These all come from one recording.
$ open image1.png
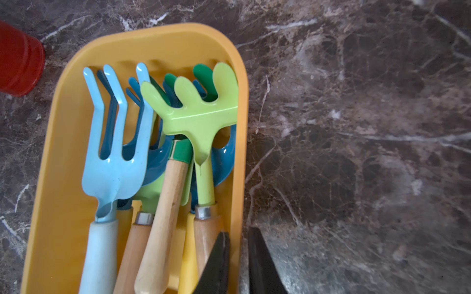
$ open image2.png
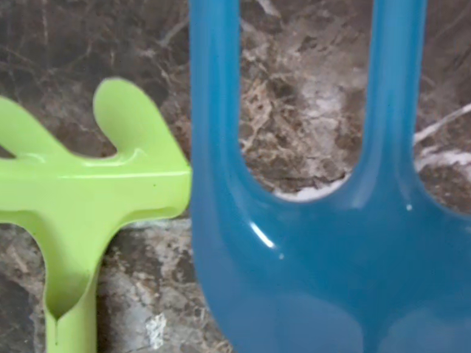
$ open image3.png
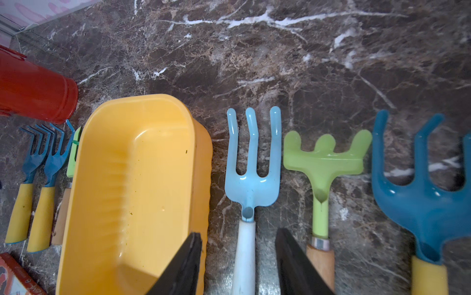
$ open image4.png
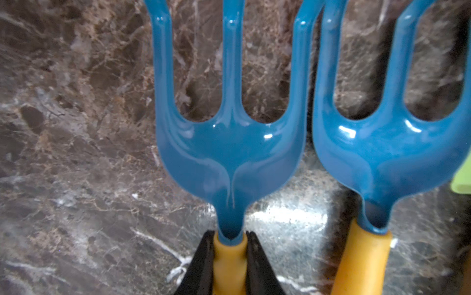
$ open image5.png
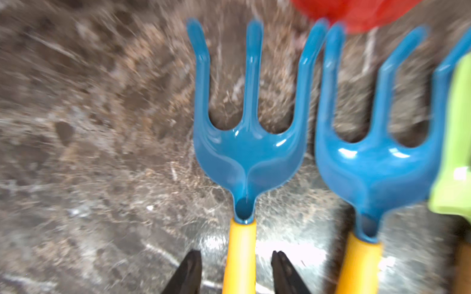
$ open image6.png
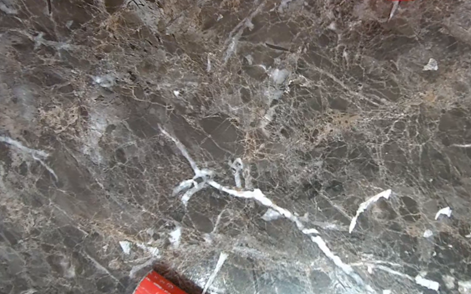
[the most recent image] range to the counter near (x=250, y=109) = 0.241 m.
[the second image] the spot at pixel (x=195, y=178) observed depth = 0.144 m.
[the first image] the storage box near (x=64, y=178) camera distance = 0.143 m.
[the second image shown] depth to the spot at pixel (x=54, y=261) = 0.146 m.
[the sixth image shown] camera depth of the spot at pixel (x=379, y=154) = 0.219 m.
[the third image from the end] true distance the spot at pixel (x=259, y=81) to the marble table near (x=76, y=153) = 0.125 m.
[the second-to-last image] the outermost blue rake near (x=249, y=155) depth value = 0.130 m.
